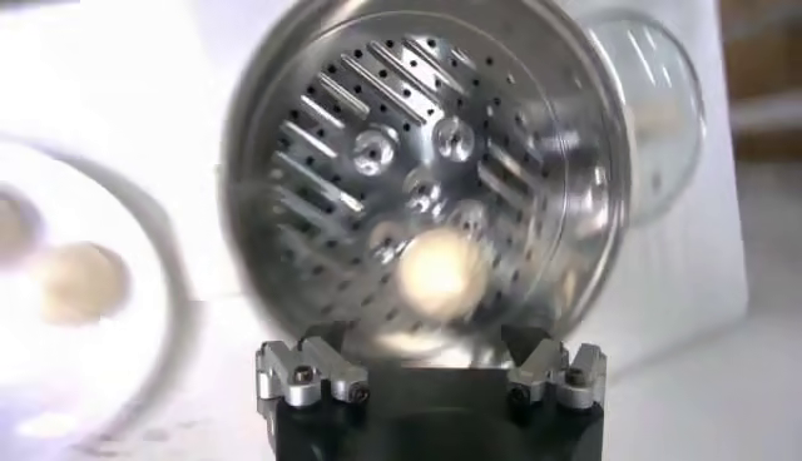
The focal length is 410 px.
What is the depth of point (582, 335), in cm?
60.4
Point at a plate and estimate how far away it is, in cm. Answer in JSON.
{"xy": [78, 370], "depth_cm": 43.8}
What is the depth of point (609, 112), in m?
0.34
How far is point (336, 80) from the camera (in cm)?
33.8
